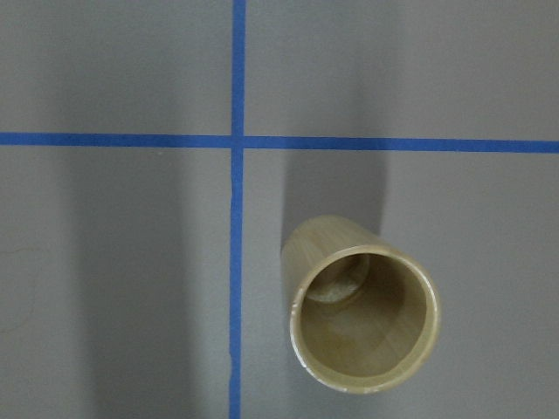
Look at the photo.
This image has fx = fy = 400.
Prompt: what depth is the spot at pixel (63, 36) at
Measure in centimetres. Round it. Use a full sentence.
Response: Along the camera's viewing axis, the spot at pixel (63, 36) is 31 cm out.

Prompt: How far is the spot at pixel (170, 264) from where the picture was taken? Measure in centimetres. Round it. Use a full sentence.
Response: The spot at pixel (170, 264) lies at roughly 34 cm from the camera.

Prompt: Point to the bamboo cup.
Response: (362, 319)

